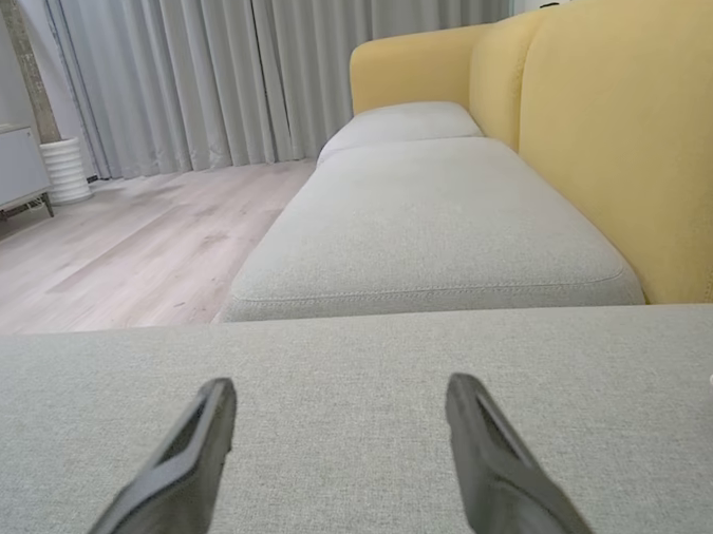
- Given pixel (674, 435) and pixel (155, 279), return the one closer to the camera. Answer in a sentence.
- In the depth comparison of pixel (674, 435) and pixel (155, 279), the closer one is pixel (674, 435).
- How do pixel (21, 198) and pixel (2, 31) compare, which is closer to the camera? Answer in a sentence.
- Of pixel (21, 198) and pixel (2, 31), the one in front from the camera's view is pixel (21, 198).
- How far off is pixel (396, 158) from whoever took this picture, in cm? Answer in a sentence.
- The estimated depth of pixel (396, 158) from the camera is 133 cm.
